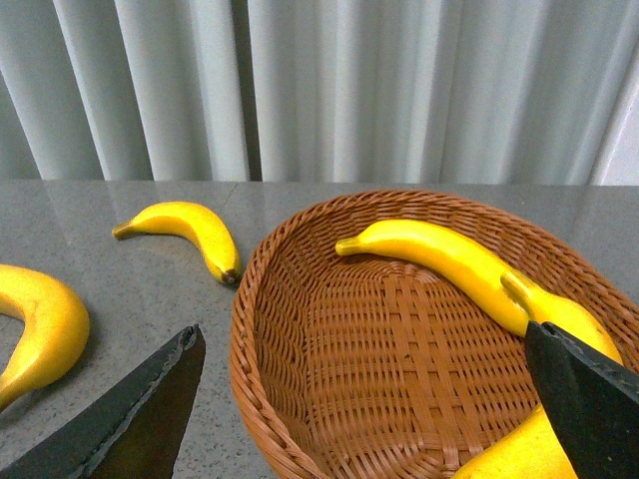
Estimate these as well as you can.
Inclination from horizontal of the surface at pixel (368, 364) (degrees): 5
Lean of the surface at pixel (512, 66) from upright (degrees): 3
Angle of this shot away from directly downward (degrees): 61
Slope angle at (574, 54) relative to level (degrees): 88
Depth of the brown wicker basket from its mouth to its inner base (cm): 5.5
